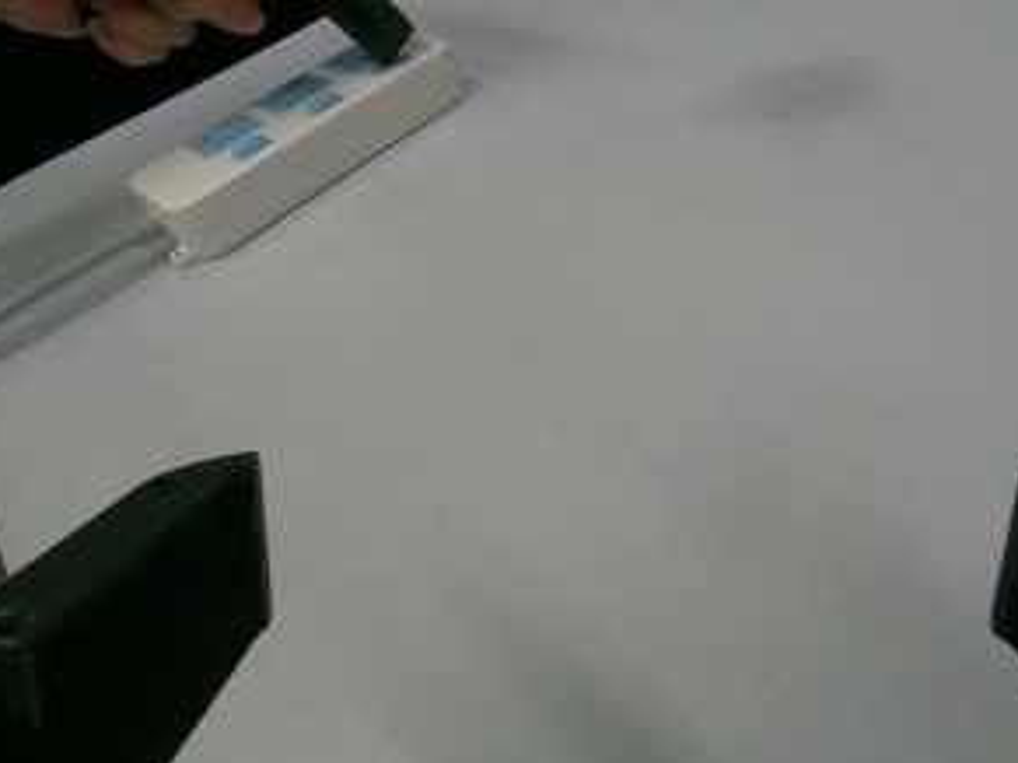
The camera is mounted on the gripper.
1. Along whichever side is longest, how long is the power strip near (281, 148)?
16.0 centimeters
